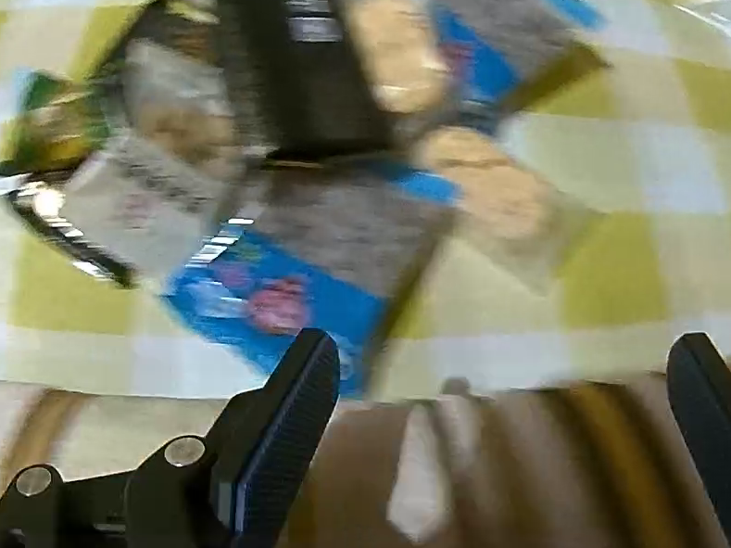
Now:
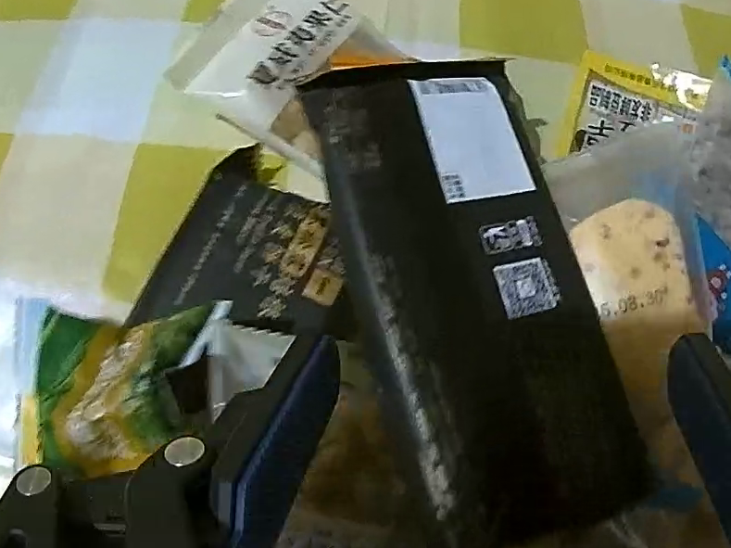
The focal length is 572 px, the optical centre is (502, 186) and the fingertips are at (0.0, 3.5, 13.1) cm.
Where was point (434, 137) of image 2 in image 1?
out of view
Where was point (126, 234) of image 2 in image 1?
[84, 54]
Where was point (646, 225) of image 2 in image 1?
[399, 5]
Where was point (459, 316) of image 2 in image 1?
[265, 39]
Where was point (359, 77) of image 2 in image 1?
out of view
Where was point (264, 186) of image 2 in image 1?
[173, 12]
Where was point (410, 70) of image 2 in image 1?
out of view
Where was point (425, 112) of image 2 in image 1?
out of view
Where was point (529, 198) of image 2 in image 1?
out of view
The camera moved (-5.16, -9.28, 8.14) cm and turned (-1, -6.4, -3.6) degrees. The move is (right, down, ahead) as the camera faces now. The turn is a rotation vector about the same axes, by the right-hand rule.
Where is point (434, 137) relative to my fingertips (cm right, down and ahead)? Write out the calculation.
In image 1: out of view, so can't triangulate
Depth ≈ 14.2 cm
Right of the camera = (x - centre x) · depth / focal length = (434 - 502) · 14.2 / 572 = -1.7 cm
Down from the camera = (y - centre y) · depth / focal length = (137 - 186) · 14.2 / 572 = -1.2 cm
From the fingertips = (right, down, depth) - fingertips = (-1.7, -1.2, 14.2) - (0.0, 3.5, 13.1) = (-1.7, -4.7, 1.1) cm
Is that point where the fingertips would close? no
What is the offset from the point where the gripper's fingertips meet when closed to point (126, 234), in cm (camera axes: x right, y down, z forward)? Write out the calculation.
In image 1: (84, 54)
Lens distortion: too large to triangulate
Depth ≈ 15.1 cm
Right of the camera ≈ -11.8 cm
Down from the camera ≈ 1.5 cm
From the fingertips = (right, down, depth) - fingertips = (-11.8, 1.5, 15.1) - (0.0, 3.5, 13.1) = (-11.8, -2.0, 2.0) cm
Is that point where the fingertips would close? no
